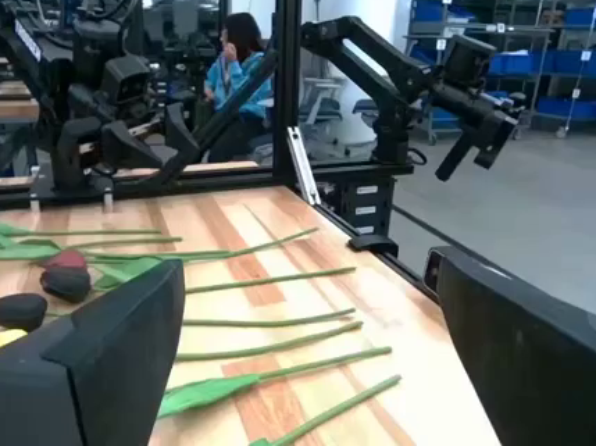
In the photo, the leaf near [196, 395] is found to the left of the gripper.
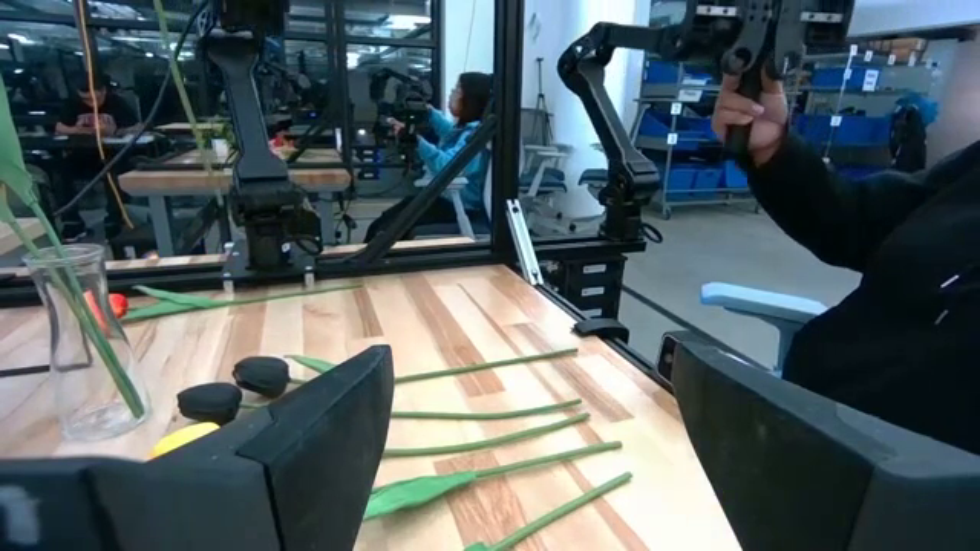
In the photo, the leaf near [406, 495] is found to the left of the gripper.
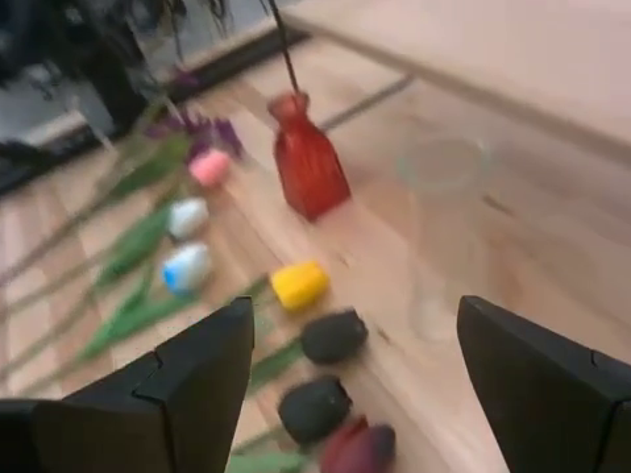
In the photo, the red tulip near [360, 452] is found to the right of the gripper.
